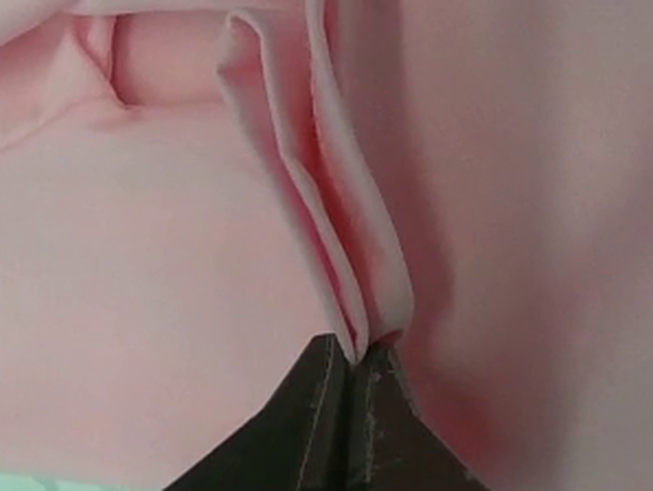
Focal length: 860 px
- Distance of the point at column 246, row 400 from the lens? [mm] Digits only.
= 184
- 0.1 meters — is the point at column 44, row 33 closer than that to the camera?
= no
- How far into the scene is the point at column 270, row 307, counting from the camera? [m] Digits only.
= 0.178
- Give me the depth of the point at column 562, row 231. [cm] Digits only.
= 15.1
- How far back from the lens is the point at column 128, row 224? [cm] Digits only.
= 18.7
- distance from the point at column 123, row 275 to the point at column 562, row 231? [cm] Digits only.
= 9.4
